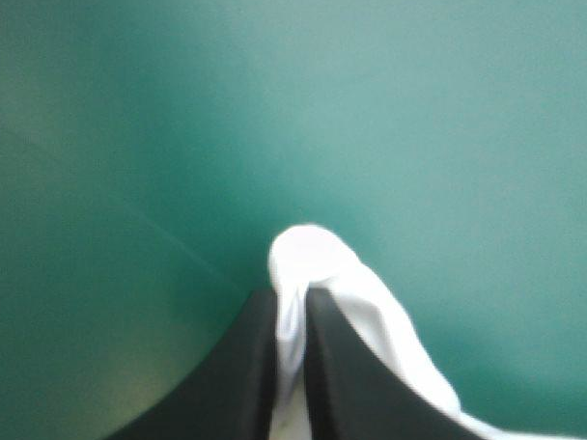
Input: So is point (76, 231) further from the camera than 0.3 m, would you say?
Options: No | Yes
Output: No
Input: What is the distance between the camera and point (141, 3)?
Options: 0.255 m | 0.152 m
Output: 0.152 m
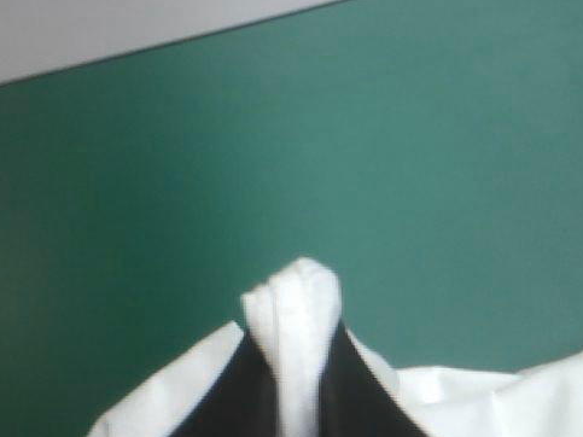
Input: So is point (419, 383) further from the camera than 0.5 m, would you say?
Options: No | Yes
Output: No
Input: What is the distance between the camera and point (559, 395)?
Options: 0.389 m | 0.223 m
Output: 0.223 m
